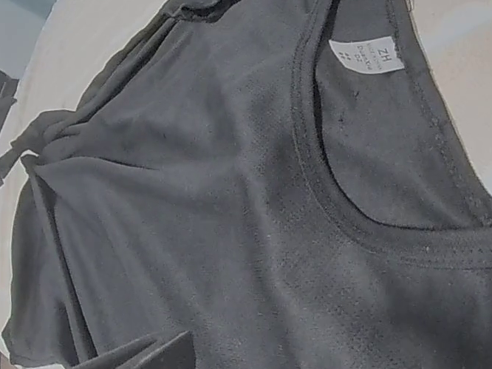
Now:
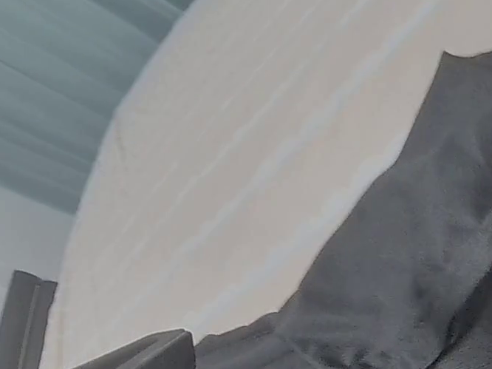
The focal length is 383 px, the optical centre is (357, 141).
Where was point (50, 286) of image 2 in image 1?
[14, 82]
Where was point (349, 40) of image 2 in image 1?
out of view
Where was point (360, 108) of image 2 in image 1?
out of view
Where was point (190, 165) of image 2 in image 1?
out of view
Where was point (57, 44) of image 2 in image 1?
out of view
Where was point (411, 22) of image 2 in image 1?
out of view
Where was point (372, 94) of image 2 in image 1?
out of view
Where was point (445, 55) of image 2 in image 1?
out of view
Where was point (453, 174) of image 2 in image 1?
out of view
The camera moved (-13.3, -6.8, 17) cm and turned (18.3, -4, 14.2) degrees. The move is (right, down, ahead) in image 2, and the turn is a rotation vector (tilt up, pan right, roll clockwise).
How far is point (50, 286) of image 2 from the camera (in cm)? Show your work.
Match in image 1: (14, 82)
Lens distortion: too large to triangulate
Depth by eye ≈ 175.0 cm
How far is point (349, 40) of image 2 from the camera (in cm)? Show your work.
Match in image 1: out of view, so can't triangulate
Depth by eye ≈ 29.3 cm
